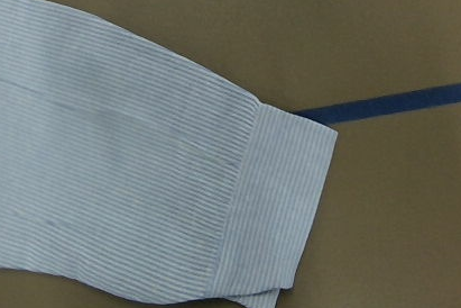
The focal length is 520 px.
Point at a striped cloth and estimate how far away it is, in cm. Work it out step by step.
Position in the image: (11, 130)
Endpoints: (17, 267), (89, 13)
Apparent size = √((89 - 17)² + (267 - 13)²) = 264 px
Real size ≈ 14.9 cm
Distance from the camera = focal length × real size / apparent size = 520 × 14.9 / 264 = 29.3 cm
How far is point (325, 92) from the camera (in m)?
0.28
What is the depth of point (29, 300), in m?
0.29
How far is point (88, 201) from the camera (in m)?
0.29
